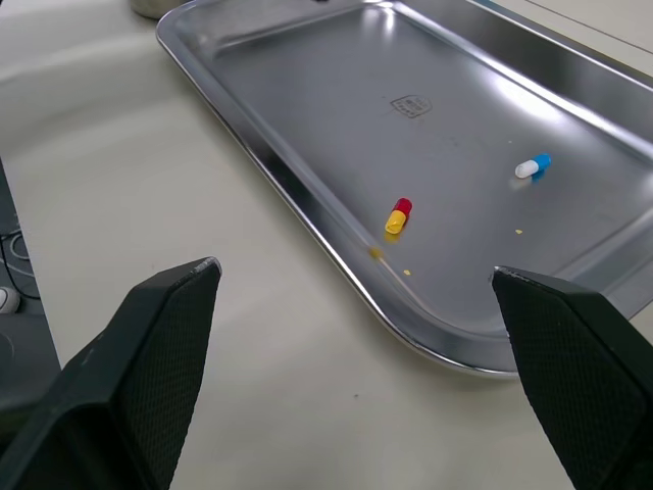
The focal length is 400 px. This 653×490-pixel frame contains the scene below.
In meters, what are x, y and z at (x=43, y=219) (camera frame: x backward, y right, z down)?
(-0.181, -0.130, -0.013)

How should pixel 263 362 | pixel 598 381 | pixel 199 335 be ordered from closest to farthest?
pixel 598 381 < pixel 199 335 < pixel 263 362

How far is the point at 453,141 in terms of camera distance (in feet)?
0.72

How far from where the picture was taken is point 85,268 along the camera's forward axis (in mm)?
165

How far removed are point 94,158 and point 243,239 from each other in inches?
3.99

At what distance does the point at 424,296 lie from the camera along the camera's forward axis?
15.6 cm

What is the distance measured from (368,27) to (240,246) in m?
0.22

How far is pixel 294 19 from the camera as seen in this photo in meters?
0.30

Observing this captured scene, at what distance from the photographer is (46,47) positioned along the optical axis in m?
0.28

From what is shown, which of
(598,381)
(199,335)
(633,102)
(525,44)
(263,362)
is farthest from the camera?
(525,44)

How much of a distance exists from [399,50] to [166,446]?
0.28m

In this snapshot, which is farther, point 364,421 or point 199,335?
point 364,421

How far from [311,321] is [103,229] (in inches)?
4.15

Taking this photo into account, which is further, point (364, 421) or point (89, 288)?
point (89, 288)

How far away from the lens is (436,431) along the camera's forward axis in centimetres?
12.5

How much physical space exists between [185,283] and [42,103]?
0.23m

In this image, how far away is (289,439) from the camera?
124mm

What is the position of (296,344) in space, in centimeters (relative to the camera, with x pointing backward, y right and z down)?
(-14.4, -1.1, 3.5)

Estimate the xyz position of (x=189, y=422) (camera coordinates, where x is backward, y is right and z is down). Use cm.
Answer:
(-7.9, -2.7, 3.5)

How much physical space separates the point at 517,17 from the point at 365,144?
0.15m

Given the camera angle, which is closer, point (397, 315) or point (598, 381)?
point (598, 381)

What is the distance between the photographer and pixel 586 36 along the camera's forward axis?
289 millimetres

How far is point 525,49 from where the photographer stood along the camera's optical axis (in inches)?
10.02
